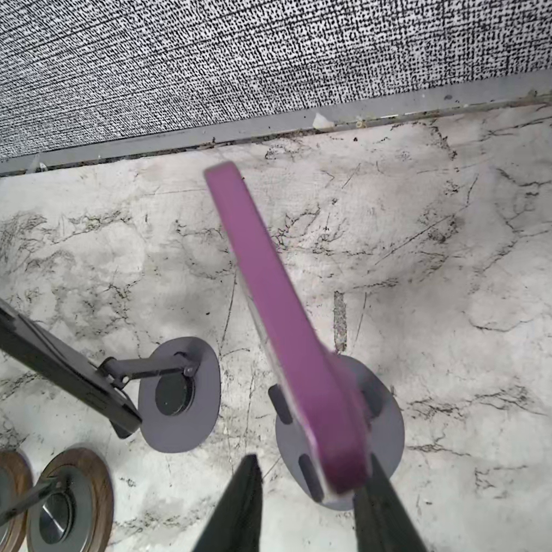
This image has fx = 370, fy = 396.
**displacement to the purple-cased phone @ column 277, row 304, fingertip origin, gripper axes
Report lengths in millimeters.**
left: 4 / up: 53 / back: 7

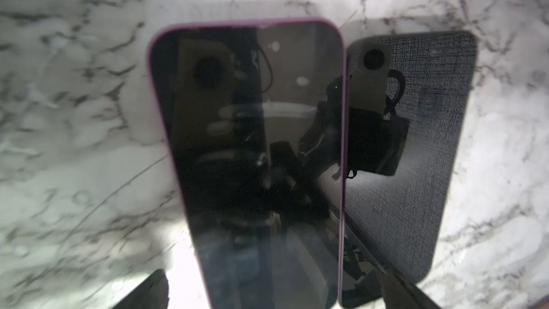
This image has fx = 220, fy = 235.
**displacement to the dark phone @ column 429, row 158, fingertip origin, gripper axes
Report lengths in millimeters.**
right: 86 / up: 32 / forward: 45

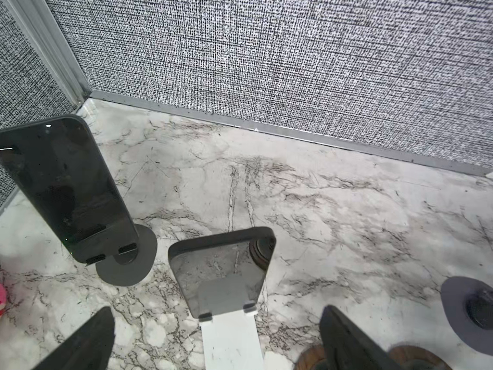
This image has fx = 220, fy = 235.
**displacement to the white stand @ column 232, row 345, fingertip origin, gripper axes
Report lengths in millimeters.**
right: 21 / down: 173 / forward: 92

